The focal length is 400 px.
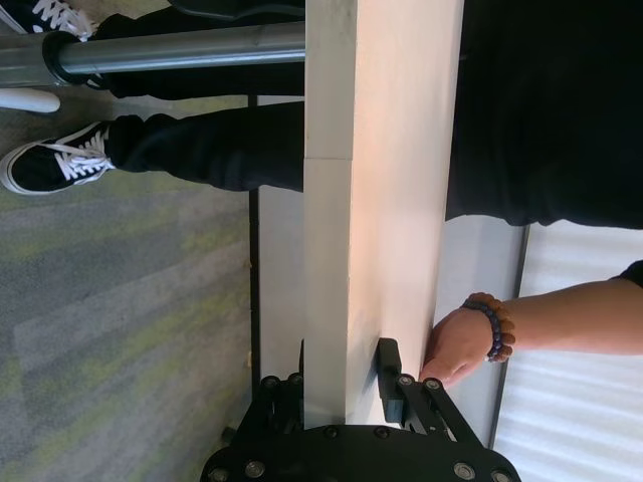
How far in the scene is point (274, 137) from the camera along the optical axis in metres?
0.681

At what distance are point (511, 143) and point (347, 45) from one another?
1.533 ft

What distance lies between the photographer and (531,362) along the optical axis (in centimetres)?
134.3

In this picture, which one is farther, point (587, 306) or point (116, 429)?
point (116, 429)

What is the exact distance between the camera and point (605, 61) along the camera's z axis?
41.7 cm

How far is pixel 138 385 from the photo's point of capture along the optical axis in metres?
1.102

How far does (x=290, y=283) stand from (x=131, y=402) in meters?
0.692

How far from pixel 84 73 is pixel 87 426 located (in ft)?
2.981

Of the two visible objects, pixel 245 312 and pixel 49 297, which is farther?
pixel 245 312

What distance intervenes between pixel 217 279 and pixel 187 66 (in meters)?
1.130

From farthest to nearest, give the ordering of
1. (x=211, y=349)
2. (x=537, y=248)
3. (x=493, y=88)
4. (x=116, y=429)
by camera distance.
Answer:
(x=211, y=349)
(x=537, y=248)
(x=116, y=429)
(x=493, y=88)

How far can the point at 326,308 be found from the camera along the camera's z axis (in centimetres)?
12.1

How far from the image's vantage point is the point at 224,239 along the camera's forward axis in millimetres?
1416

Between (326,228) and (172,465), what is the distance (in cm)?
146.2

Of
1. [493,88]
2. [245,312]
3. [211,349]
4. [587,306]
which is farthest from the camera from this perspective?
[245,312]

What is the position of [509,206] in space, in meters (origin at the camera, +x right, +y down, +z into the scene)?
(0.263, -0.051, 0.552)

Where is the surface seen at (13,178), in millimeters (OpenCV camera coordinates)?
(-555, -117, 708)

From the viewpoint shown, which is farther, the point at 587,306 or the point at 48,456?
the point at 48,456

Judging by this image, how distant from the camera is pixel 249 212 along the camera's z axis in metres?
1.550

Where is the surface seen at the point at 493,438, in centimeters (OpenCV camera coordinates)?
(63.9, 72.4, 145.6)

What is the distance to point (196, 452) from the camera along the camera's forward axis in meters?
1.401

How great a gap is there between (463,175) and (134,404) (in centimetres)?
105.2

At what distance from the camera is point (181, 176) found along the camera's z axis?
81.2cm
